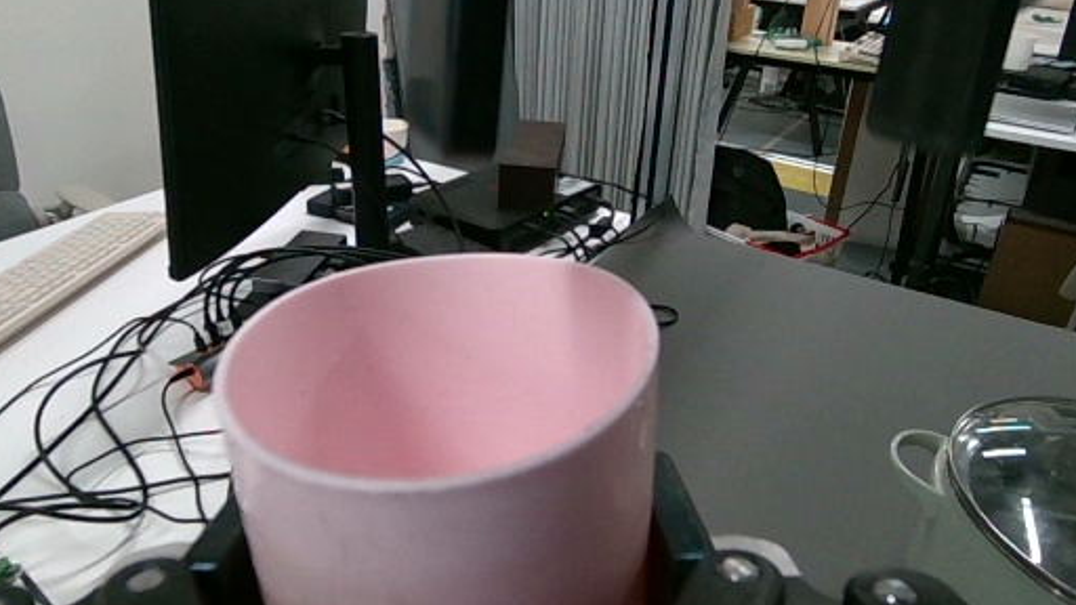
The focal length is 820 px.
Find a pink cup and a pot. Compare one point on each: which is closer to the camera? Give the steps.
Pink cup: at (440, 416), depth ≈ 15.0 cm
Pot: at (1051, 501), depth ≈ 50.8 cm
Comparison: 15.0 < 50.8
Closer: pink cup
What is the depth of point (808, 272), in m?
1.13
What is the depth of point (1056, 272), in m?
2.44
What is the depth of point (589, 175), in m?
1.35
